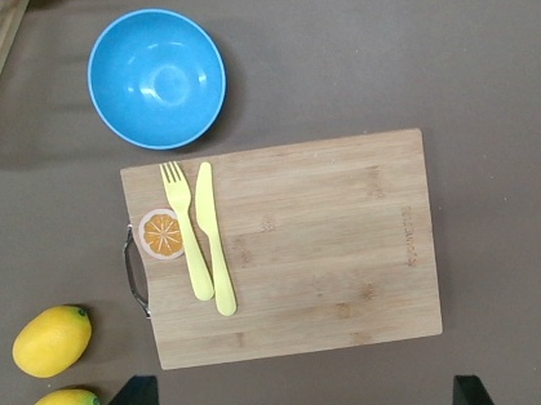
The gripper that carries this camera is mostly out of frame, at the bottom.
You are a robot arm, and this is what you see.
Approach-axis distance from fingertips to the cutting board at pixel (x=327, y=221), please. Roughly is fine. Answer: 387mm
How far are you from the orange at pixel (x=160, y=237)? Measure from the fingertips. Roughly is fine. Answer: 426mm
